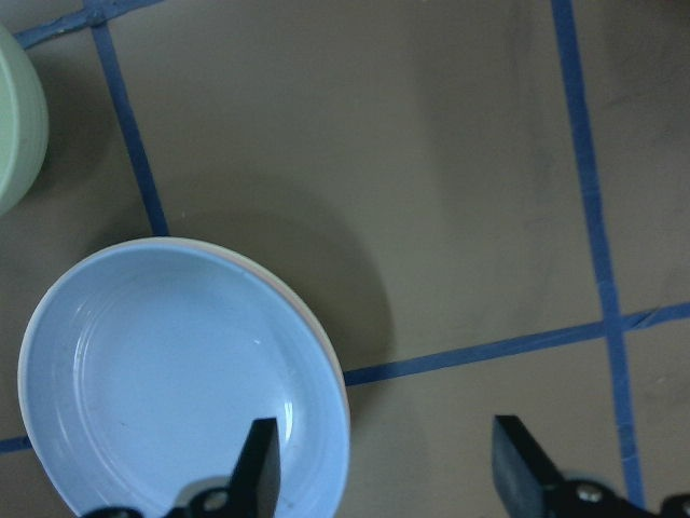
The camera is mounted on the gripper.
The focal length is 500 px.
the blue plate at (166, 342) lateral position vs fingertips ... 0.122 m to the left
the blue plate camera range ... 0.303 m
